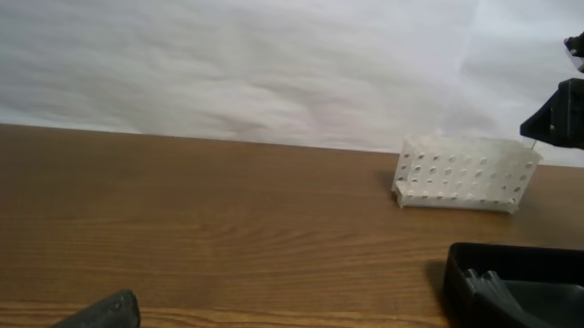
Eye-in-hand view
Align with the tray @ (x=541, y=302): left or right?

right

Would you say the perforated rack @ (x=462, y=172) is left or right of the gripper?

right

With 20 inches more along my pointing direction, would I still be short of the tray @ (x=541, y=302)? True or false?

False

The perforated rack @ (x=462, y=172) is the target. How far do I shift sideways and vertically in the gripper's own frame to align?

Right by 8.3 inches; down by 4.4 inches

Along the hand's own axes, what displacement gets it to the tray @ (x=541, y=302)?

Right by 9.4 inches; down by 7.1 inches; forward by 7.4 inches

